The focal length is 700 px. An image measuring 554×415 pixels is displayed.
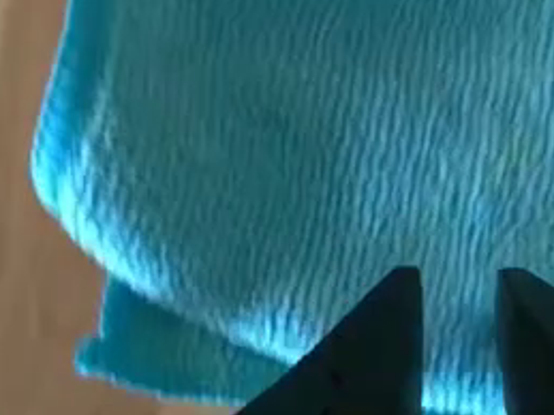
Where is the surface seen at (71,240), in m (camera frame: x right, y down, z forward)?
(-0.037, 0.006, 0.138)

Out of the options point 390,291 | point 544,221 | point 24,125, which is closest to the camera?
point 390,291

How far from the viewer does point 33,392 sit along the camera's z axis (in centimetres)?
13.6

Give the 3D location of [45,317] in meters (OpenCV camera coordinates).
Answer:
(-0.041, 0.020, 0.137)

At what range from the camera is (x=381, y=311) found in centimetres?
8.7

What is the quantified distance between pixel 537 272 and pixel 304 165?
0.146ft

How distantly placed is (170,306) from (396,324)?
0.053 m

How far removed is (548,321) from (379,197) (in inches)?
1.80

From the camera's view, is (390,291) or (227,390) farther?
(227,390)

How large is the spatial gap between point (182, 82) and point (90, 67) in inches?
0.59

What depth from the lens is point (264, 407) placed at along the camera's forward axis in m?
0.065

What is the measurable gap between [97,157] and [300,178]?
0.110 ft

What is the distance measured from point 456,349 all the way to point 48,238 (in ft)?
0.256

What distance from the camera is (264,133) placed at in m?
0.124

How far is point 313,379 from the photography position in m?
0.070

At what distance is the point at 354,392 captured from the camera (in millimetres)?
66

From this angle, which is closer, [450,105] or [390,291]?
[390,291]

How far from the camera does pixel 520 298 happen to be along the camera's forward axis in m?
0.088

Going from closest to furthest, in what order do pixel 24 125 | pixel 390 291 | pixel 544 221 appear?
pixel 390 291 < pixel 544 221 < pixel 24 125

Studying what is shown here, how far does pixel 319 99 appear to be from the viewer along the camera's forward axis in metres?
0.123

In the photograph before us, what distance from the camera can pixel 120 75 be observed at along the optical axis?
0.123m

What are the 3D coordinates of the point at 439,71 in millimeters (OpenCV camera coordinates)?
(29, -24, 121)
